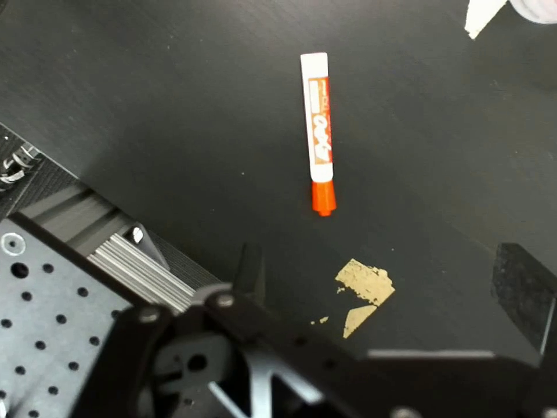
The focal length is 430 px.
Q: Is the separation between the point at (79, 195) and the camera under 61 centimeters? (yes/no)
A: yes
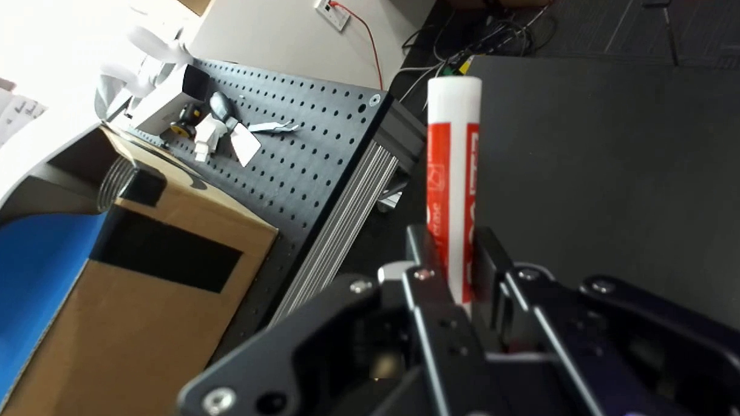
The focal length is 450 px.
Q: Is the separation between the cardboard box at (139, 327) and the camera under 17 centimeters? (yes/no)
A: no
